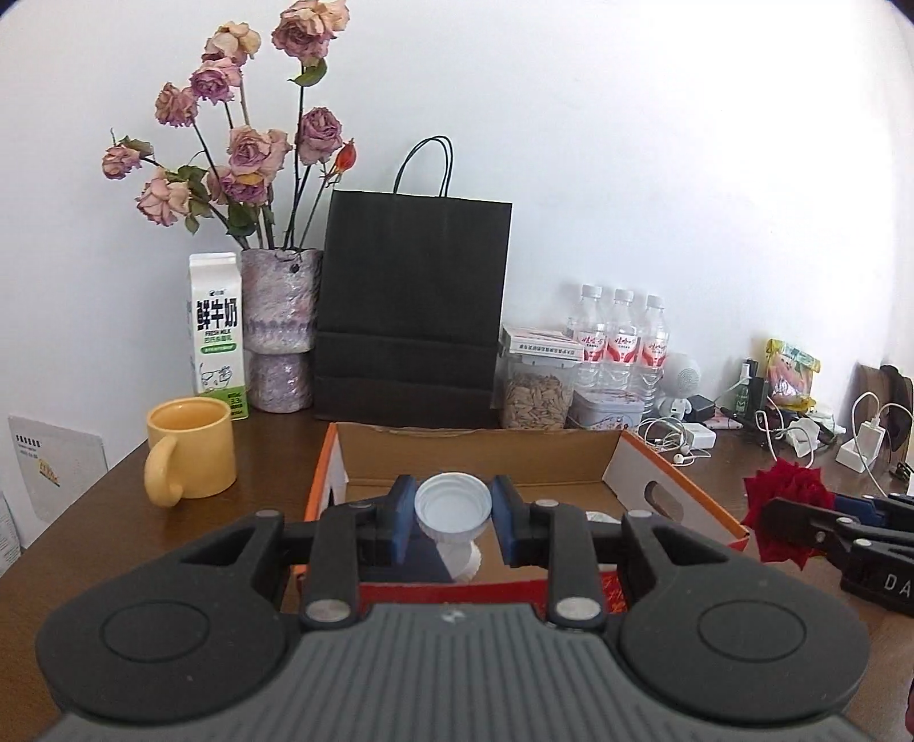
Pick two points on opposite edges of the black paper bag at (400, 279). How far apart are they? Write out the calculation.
Physical span ≈ 24.7 cm
Opposite edges: (322, 273), (502, 287)
Span in pixels = sqrt((502 - 322)^2 + (287 - 273)^2) = 181 px
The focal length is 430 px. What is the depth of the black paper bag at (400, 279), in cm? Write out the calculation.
Distance = focal length * physical span / span in pixels = 430 * 24.7 / 181 = 58.7 cm
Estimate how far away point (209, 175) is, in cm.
48.7
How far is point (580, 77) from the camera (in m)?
0.585
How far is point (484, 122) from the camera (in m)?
0.603
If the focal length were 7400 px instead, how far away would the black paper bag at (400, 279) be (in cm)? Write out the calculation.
Distance = focal length * physical span / span in pixels = 7400 * 24.7 / 181 = 1009.8 cm
